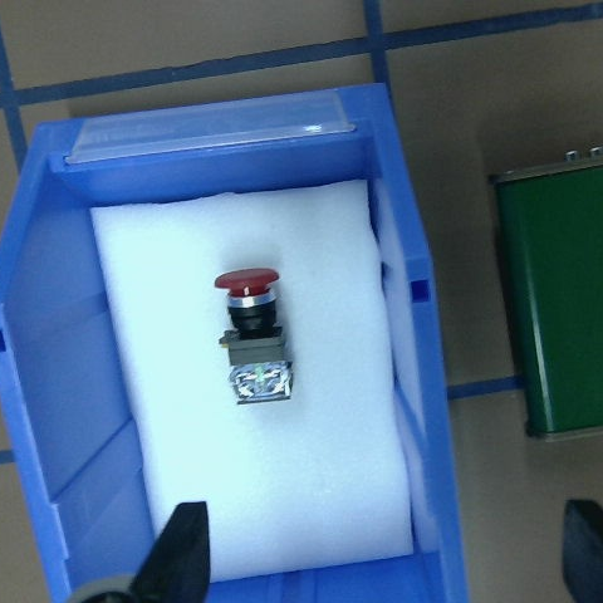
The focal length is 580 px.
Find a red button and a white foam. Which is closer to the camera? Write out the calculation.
Red button: at (249, 282), depth ≈ 33.4 cm
White foam: at (299, 478), depth ≈ 38.5 cm
Comparison: 33.4 < 38.5
Closer: red button
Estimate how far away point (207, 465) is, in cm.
38.3
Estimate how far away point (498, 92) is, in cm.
37.6
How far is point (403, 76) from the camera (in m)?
0.371
